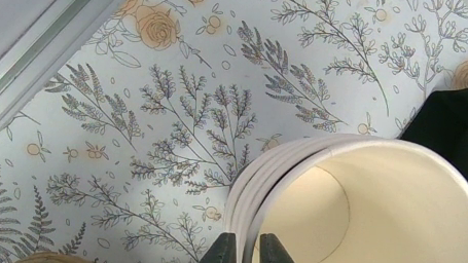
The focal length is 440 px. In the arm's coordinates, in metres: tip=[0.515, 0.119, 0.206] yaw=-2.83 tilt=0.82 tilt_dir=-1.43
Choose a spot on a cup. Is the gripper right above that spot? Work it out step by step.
Cup: at (367, 207)
Where the gripper would land: (206, 189)
Error right in the image ≈ 0.072 m
Error up in the image ≈ 0.001 m
Image right, in the arm's axes = (cos(yaw), sin(yaw)) = (cos(-2.83), sin(-2.83)) = (-0.952, -0.307)
Image up, in the arm's axes = (-sin(yaw), cos(yaw)) = (0.307, -0.952)
Move = error right × image right + error up × image up = 0.072 × (-0.952, -0.307) + 0.001 × (0.307, -0.952) = (-0.068, -0.023) m
New position = tip + move = (0.515, 0.119) + (-0.068, -0.023) = (0.447, 0.096) m
Distance to move = √((-0.068)² + (-0.023)²) = 0.072 m
Lined up (within 0.02 m)? 0.072 ≥ 0.02, so no
